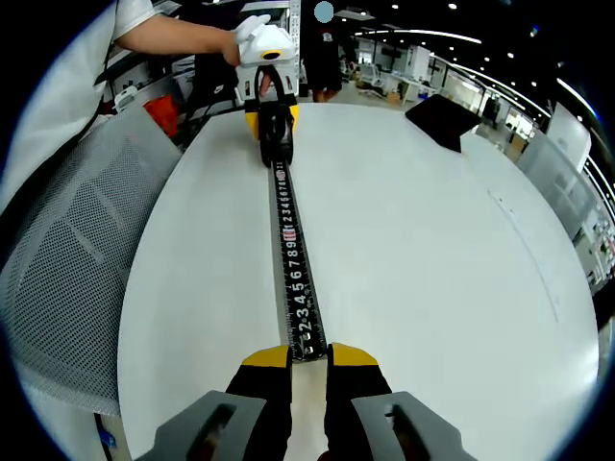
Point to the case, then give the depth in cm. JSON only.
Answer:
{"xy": [276, 133], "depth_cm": 23.0}

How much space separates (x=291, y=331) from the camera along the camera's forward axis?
0.390 ft

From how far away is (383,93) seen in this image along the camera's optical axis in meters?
3.238

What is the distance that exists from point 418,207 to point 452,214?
0.055 m

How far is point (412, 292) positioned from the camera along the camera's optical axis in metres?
0.161

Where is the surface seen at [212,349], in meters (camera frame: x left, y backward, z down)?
(0.075, -0.127, 0.081)

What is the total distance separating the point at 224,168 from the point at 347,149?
0.644 ft

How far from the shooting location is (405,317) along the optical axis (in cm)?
14.8

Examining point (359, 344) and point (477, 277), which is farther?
point (477, 277)

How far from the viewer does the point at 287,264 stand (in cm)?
16.2

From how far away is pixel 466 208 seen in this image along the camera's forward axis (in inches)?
9.17

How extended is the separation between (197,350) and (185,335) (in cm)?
1.7

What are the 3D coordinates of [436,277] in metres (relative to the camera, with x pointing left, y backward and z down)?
(-0.123, -0.170, 0.033)

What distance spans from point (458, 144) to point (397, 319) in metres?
0.484

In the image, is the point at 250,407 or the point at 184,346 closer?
the point at 250,407

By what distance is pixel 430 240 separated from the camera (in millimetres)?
196

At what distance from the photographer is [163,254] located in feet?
0.575

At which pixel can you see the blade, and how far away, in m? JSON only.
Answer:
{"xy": [293, 279], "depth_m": 0.154}
